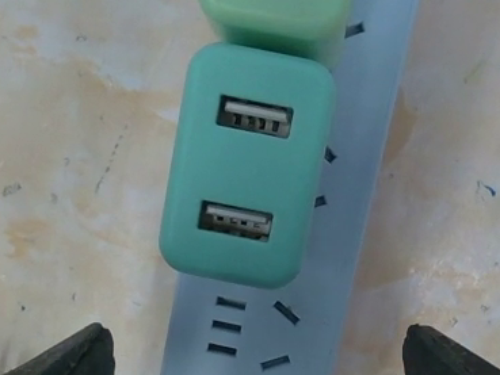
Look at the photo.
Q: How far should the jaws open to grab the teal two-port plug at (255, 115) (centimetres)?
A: Roughly 2.5 cm.
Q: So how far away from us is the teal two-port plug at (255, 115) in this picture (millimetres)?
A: It's roughly 100 mm from the lens.
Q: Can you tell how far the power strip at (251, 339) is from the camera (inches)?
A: 6.0 in, roughly.
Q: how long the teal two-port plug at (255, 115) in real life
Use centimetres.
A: Probably 3.9 cm.
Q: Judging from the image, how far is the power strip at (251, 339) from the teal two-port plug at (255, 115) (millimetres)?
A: approx 69 mm
